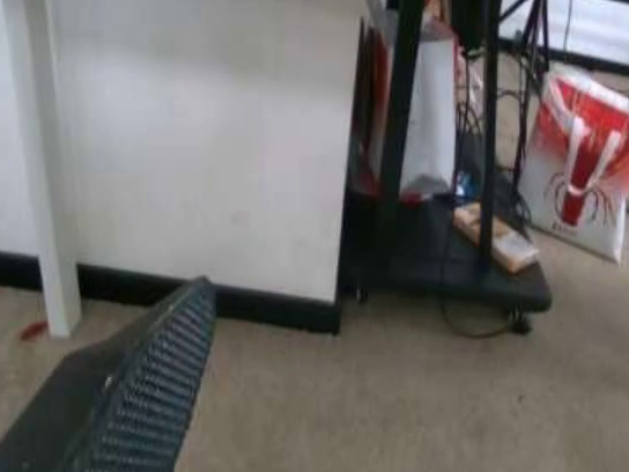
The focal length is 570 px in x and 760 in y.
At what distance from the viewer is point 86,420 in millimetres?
83

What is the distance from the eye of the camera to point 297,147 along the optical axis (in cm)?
88.7

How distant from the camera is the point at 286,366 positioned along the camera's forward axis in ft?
3.069

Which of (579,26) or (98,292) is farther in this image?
(579,26)

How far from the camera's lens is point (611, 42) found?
267.8 cm

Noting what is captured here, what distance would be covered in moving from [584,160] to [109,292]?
101.8 centimetres

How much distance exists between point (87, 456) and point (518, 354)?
40.42 inches

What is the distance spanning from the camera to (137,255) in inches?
38.61

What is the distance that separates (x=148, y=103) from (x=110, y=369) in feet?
2.734

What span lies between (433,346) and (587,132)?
0.580m

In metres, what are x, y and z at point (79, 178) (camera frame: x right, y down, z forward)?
(-0.360, -0.066, 0.937)

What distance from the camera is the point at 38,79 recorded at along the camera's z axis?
2.595 feet

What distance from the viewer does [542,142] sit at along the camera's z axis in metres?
1.300

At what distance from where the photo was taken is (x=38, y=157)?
2.702 feet

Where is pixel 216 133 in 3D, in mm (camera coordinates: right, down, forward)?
(-144, -116, 890)

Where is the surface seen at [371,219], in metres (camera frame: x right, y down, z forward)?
(0.122, -0.023, 1.147)

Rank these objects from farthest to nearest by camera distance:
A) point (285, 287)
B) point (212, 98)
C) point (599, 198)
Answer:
1. point (599, 198)
2. point (285, 287)
3. point (212, 98)

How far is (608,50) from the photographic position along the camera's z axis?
2695mm

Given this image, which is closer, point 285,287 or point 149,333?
point 149,333

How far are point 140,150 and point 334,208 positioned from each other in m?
0.306

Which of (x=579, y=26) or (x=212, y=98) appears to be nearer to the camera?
(x=212, y=98)

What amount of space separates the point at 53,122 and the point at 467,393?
2.289ft

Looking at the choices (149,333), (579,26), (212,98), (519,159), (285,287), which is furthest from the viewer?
(579,26)
